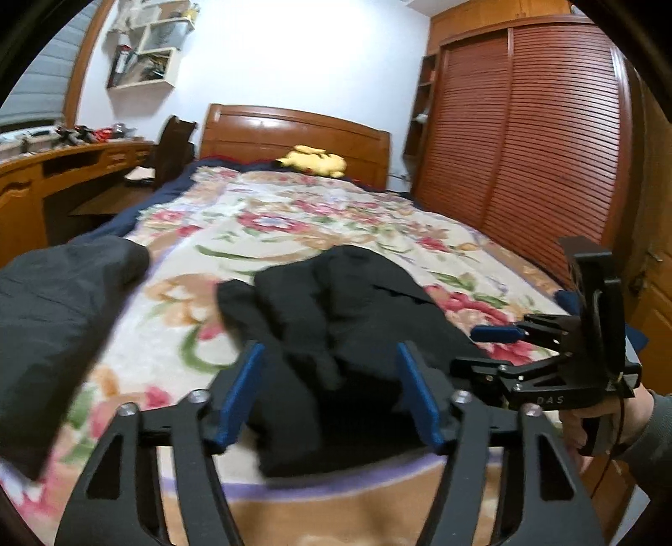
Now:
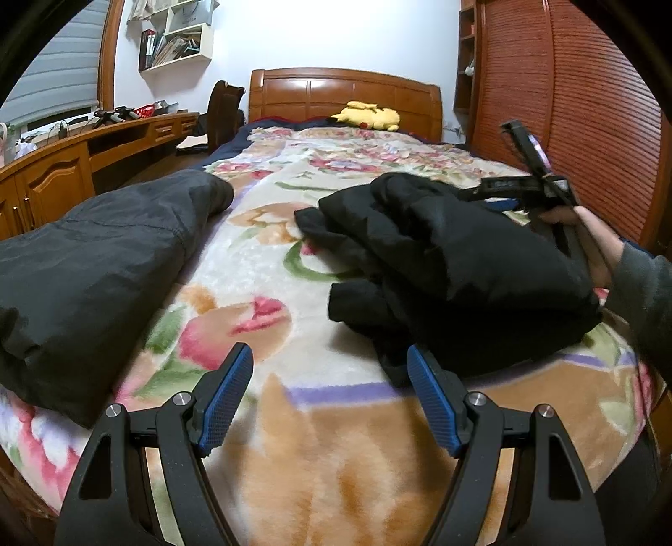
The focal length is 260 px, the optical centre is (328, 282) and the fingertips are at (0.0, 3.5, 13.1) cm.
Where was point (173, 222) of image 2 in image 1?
[86, 306]
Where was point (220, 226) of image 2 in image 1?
[134, 298]
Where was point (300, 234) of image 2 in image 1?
[204, 316]
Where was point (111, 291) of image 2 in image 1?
[35, 376]
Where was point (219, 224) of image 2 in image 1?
[133, 295]
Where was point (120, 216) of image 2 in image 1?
[48, 284]
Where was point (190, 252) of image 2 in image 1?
[101, 332]
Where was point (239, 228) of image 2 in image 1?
[150, 303]
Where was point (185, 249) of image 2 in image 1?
[97, 331]
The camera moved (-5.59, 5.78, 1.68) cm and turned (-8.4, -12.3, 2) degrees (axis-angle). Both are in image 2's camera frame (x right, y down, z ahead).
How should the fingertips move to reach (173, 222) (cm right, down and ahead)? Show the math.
Match in image 1: (86, 306)
Lens distortion: too large to triangulate
Estimated depth ≈ 20.8 cm
Right of the camera ≈ -14.6 cm
Down from the camera ≈ -5.6 cm
Offset = (right, down, depth) - fingertips = (-14.6, -5.6, 20.8) - (0.0, 3.5, 13.1) = (-14.6, -9.1, 7.7) cm
Between the fingers? no
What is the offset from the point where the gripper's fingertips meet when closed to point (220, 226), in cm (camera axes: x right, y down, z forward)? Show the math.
Match in image 1: (134, 298)
Lens distortion: too large to triangulate
Estimated depth ≈ 31.4 cm
Right of the camera ≈ -14.2 cm
Down from the camera ≈ -7.3 cm
Offset = (right, down, depth) - fingertips = (-14.2, -7.3, 31.4) - (0.0, 3.5, 13.1) = (-14.2, -10.8, 18.3) cm
Between the fingers? no
